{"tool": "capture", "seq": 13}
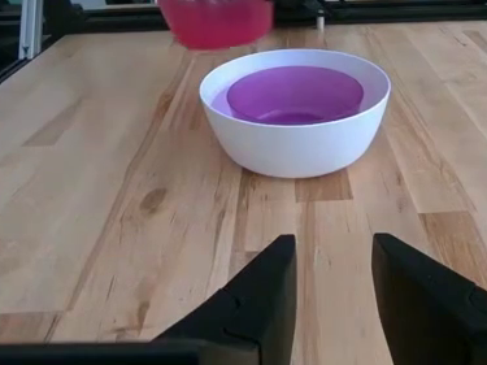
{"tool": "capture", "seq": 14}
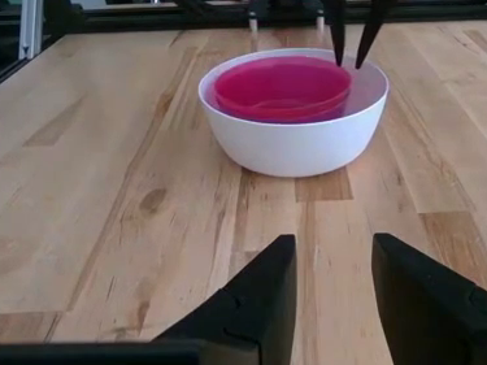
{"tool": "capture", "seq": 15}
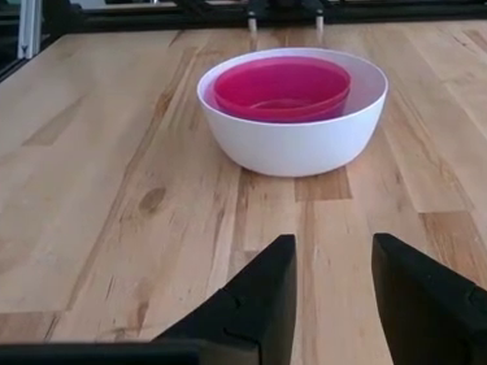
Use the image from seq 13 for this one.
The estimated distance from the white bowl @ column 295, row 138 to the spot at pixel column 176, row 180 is 11.3 cm.
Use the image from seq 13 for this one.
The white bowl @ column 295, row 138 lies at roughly 30.8 cm from the camera.
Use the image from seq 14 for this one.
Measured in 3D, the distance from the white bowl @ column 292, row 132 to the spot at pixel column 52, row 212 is 19.6 cm.
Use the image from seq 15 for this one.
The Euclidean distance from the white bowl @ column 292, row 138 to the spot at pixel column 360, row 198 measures 7.0 cm.
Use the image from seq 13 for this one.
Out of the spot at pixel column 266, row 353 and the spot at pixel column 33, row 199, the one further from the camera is the spot at pixel column 33, row 199.
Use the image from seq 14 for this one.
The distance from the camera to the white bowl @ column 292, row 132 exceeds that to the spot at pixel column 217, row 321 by 24.0 cm.
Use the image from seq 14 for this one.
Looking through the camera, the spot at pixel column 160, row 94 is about 50.9 cm away.
